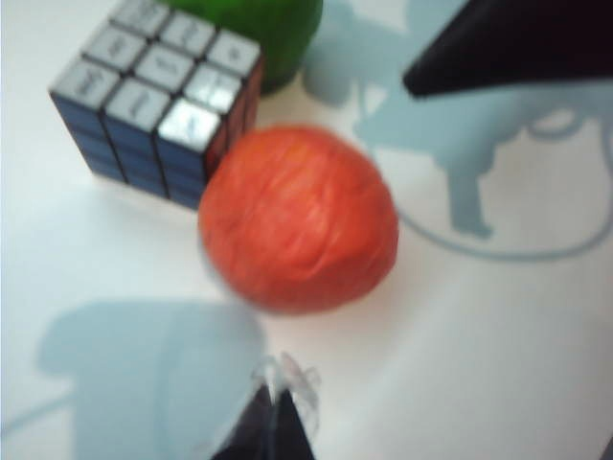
The z-distance from the camera to the point at (192,275) is 7 in.
The distance between the camera and the point at (217,416) comes out to 7 in.
Checking the point at (464,405) against the point at (248,250), the farther from the camera turns out to be the point at (464,405).
The point at (41,360) lies at a distance from the point at (217,416) of about 3 in.
From the viewpoint of this photo, the point at (41,360) is 6 in away.
From the viewpoint of this photo, the point at (130,258) is 7 in away.
The point at (507,292) appears at a camera distance of 8 in.
